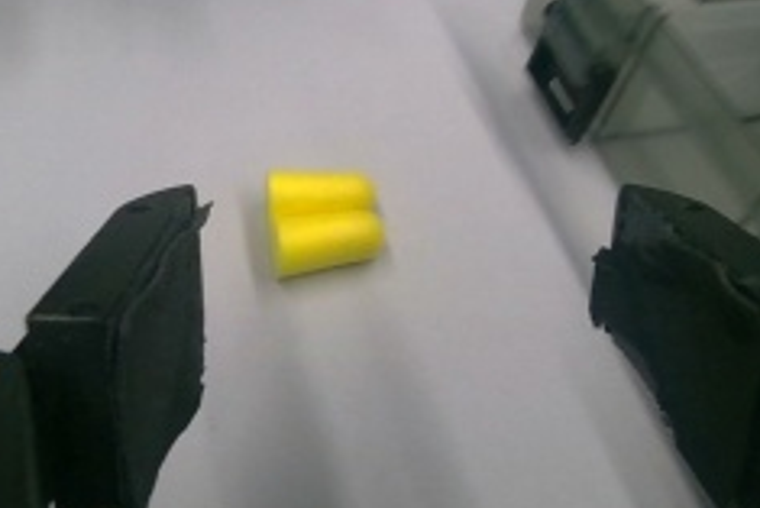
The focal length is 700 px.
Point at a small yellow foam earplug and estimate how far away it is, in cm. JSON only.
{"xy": [318, 202], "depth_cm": 15.3}
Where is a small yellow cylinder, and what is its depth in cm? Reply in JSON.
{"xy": [334, 241], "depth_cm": 14.8}
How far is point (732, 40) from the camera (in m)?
0.164
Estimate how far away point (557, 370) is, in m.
0.144
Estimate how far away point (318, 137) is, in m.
0.179
